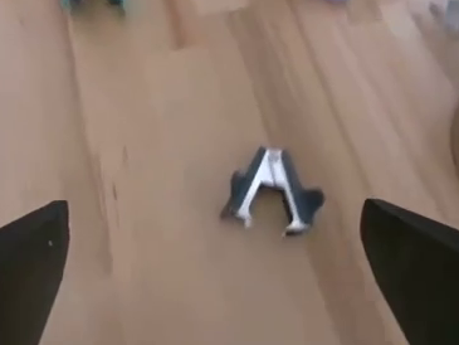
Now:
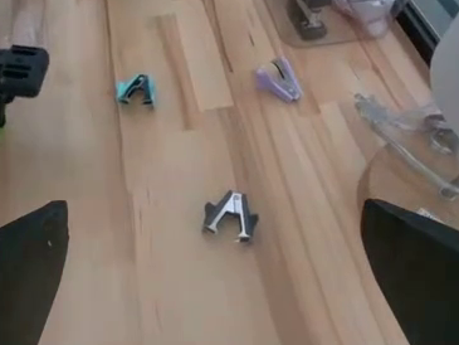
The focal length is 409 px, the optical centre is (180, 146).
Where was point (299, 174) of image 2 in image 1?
[362, 114]
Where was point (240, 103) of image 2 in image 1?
[260, 4]
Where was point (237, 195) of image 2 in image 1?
[273, 154]
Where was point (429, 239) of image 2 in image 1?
on the gripper
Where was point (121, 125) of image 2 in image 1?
[71, 40]
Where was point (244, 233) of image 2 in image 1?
[298, 222]
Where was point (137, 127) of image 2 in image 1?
[99, 44]
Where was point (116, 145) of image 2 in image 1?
[65, 73]
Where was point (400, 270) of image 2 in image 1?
on the gripper
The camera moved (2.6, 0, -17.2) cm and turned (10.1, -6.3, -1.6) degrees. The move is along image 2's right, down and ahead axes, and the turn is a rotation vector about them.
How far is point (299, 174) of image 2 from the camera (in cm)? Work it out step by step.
In image 1: (362, 114)
Lens distortion: small
With the camera's turn undone = (362, 114) rotated by (-10.1, 6.3, 1.6) degrees = (419, 193)
Parallax in x = 419 - 299 = 120 px
Pixels from centre = 419 - 180 = 239 px
Depth = (focal length * move right - pixels from centre * move ahead) / parallax = (409 * 2.6 - 239 * (-17.2)) / 120 = (1063.4 - (-4110.8)) / 120 = 5174.2 / 120 = 43.1 cm
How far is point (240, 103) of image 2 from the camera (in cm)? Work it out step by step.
In image 1: (260, 4)
Lens distortion: small
With the camera's turn undone = (260, 4) rotated by (-10.1, 6.3, 1.6) degrees = (306, 81)
Parallax in x = 306 - 240 = 66 px
Pixels from centre = 306 - 180 = 126 px
Depth = (focal length * move right - pixels from centre * move ahead) / parallax = (409 * 2.6 - 126 * (-17.2)) / 66 = (1063.4 - (-2167.2)) / 66 = 3230.6 / 66 = 48.9 cm
